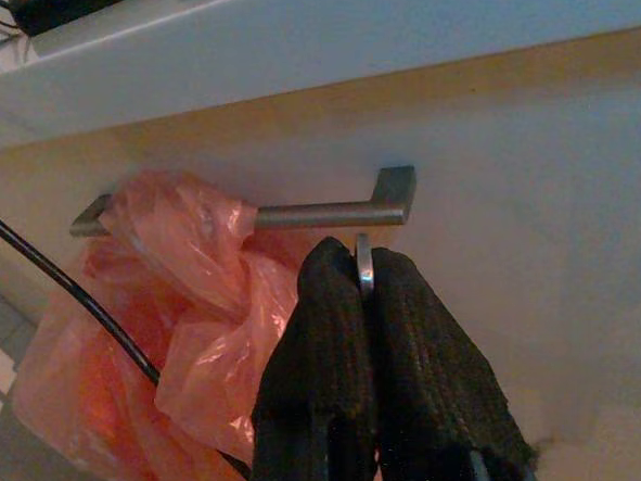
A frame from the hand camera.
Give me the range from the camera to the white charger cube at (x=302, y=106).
not found
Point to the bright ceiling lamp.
not in this picture
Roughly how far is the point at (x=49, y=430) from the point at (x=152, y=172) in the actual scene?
around 189 mm
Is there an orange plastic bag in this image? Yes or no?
yes
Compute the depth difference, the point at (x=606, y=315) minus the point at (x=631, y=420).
around -56 mm
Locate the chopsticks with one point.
chopsticks not found
